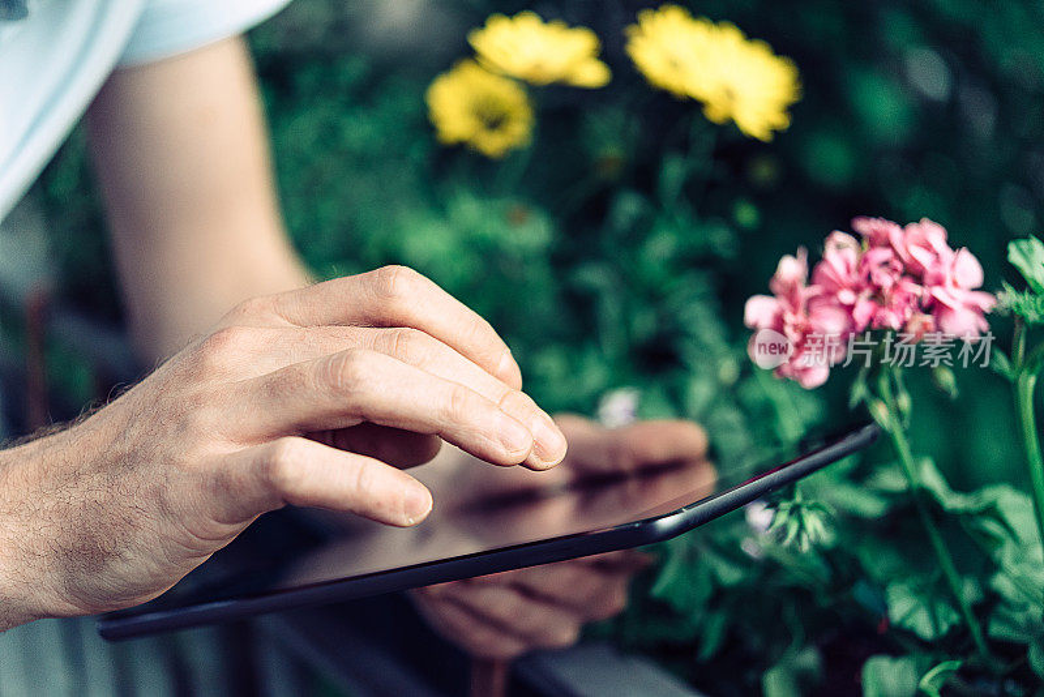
What distance separates the plant stem at pixel (925, 514) from the camera, in centimetres? Digits only. Answer: 38.0
Now find how far the plant stem at pixel (925, 514) is from the tablet computer at pixel (458, 539). (Unit: centimetres) Digits only. Answer: 17.1
Could you estimate how far the tablet computer at pixel (458, 539) is from the camera, in centimetres? Digits only. Answer: 43.4
From the camera's point of view, how much farther is the spot at (954, 154) than the spot at (172, 495), in centimetres? Digits only. Answer: 26.6
Quick one: the spot at (662, 447) or the spot at (1035, 559), which is farther out from the camera? Answer: spot at (662, 447)
